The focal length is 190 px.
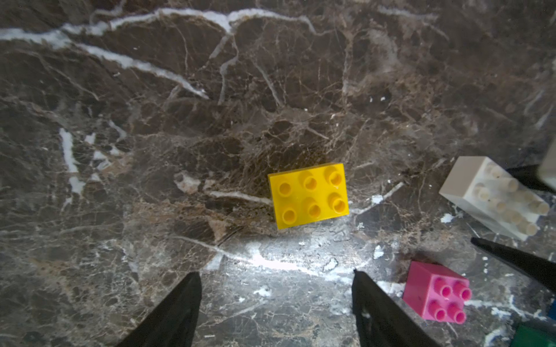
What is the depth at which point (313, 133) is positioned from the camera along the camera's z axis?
5.47 inches

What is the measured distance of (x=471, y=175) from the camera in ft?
0.451

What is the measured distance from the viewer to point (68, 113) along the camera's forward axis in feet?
0.396

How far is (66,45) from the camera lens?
11.8 centimetres

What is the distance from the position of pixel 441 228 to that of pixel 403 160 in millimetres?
63

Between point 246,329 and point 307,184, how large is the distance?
0.113m

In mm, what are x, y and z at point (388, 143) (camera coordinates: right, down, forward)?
(85, -21, 146)

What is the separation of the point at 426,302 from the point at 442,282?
0.018 meters

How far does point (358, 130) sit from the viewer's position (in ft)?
0.468

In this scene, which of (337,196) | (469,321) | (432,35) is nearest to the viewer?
(337,196)

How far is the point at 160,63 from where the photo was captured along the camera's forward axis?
0.124 metres

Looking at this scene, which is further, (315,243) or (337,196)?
(315,243)

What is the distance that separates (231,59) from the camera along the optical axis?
0.423ft

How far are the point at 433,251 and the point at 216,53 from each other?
0.707ft

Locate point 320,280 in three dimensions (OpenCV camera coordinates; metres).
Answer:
(0.034, 0.076, 0.148)

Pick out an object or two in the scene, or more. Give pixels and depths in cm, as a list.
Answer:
- yellow brick [308, 195]: 12.1 cm

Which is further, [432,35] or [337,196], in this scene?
[432,35]

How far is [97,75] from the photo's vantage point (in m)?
0.121
